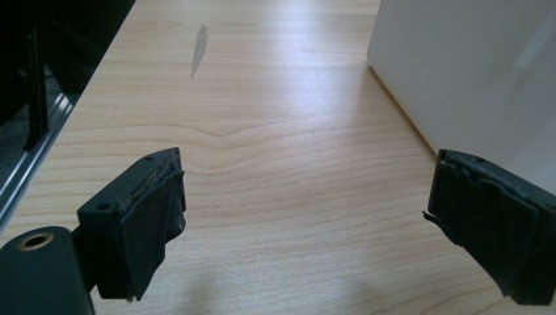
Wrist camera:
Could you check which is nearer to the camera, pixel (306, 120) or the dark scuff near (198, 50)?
Pixel (306, 120).
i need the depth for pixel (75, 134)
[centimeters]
Around 16.1 centimeters.
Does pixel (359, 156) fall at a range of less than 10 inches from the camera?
Yes.
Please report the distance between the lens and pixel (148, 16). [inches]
Around 11.0 inches.
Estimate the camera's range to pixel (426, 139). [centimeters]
Around 17.4 centimeters.
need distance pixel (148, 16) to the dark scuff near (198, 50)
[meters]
Around 0.089 meters.
